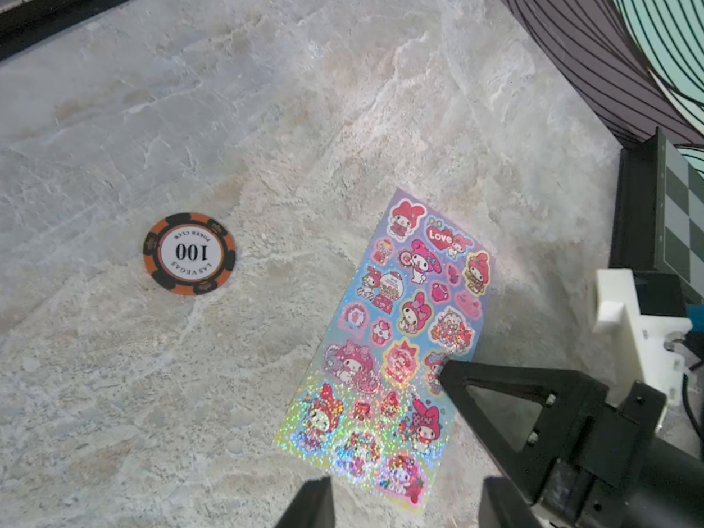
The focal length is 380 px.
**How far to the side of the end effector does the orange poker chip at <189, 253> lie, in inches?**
4.5 inches to the left

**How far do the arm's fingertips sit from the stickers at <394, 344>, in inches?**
~5.6 inches

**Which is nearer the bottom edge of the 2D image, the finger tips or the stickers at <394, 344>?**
the finger tips

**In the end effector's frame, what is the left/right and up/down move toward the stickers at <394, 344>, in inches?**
0.3 inches to the left, then 2.1 inches down

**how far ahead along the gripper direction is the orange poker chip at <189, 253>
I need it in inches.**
~4.7 inches

